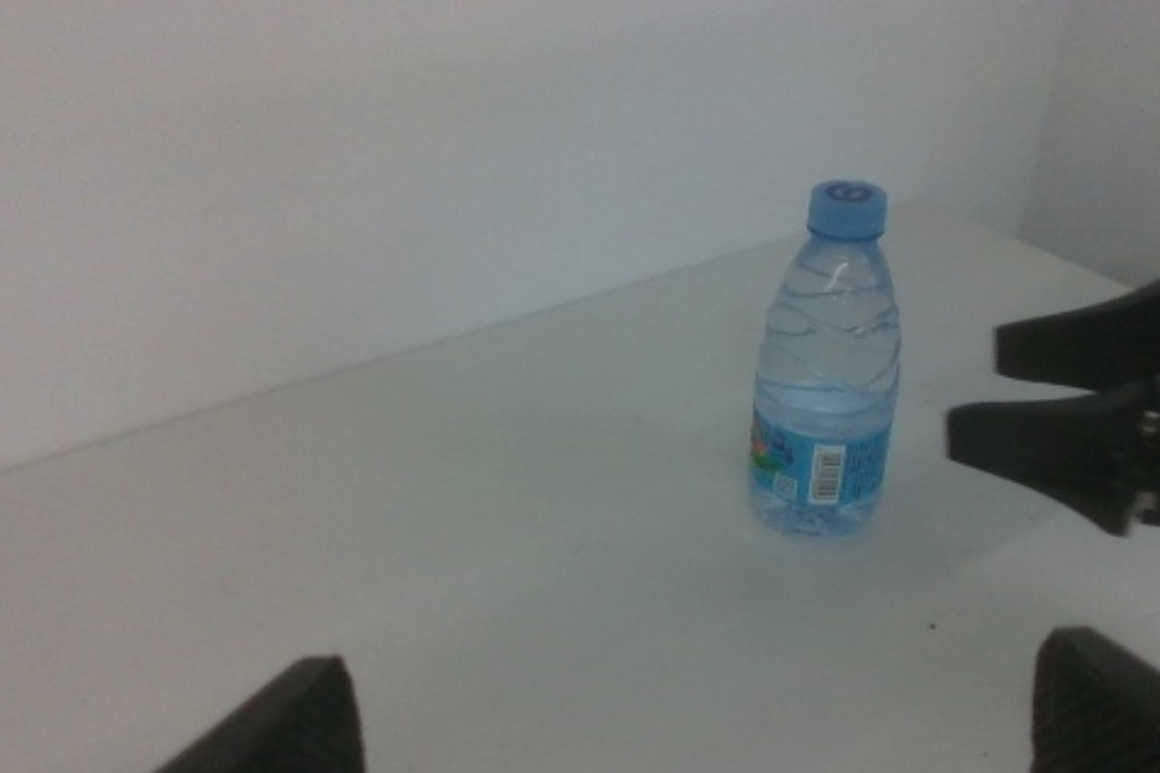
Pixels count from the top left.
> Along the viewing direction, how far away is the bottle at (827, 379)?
Depth: 480 mm.
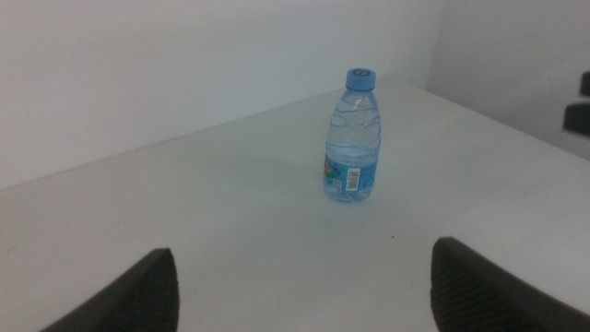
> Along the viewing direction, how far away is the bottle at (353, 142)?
Depth: 476 mm.
